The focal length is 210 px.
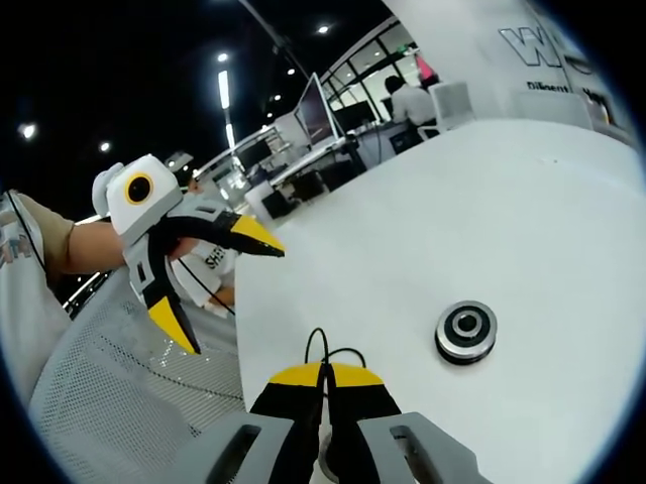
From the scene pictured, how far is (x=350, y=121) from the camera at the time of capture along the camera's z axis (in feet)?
6.525

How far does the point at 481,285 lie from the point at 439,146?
1.778 ft

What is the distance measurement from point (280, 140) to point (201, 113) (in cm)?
195.6

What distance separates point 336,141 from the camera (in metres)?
0.537

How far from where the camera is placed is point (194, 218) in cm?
16.4

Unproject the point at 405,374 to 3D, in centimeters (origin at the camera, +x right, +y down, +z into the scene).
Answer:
(5.4, 7.8, 12.0)

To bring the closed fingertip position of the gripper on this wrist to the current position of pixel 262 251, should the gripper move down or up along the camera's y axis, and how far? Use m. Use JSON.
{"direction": "up", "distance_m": 0.066}

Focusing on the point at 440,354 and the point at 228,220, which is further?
the point at 228,220

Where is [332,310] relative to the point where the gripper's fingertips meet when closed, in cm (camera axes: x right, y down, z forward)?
(0.3, -1.0, 8.1)

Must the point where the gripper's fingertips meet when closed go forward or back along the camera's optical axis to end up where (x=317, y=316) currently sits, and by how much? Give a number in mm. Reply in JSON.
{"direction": "forward", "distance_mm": 84}

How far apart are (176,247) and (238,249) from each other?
9.2 cm

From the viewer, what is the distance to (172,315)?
0.112 m

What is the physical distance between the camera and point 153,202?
0.468 feet

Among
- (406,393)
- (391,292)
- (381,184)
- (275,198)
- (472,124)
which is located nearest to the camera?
(406,393)

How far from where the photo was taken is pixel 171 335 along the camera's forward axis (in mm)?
106

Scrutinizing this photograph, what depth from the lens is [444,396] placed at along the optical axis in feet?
0.308

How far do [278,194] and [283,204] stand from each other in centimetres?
17.6

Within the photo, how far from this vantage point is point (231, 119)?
3092 mm

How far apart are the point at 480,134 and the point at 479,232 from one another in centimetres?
55.3

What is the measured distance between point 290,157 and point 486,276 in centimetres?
418.4

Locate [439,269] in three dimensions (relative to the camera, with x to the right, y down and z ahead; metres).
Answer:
(0.106, 0.011, 0.178)

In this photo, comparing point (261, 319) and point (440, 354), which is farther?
point (261, 319)

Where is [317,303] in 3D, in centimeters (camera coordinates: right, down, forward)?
(-0.8, 4.9, 22.7)

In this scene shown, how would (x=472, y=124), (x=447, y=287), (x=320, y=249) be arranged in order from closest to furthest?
(x=447, y=287) < (x=320, y=249) < (x=472, y=124)

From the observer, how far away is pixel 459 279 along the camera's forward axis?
6.17 inches

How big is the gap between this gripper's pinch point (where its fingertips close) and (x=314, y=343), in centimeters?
6.0

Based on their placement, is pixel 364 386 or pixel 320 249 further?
pixel 320 249
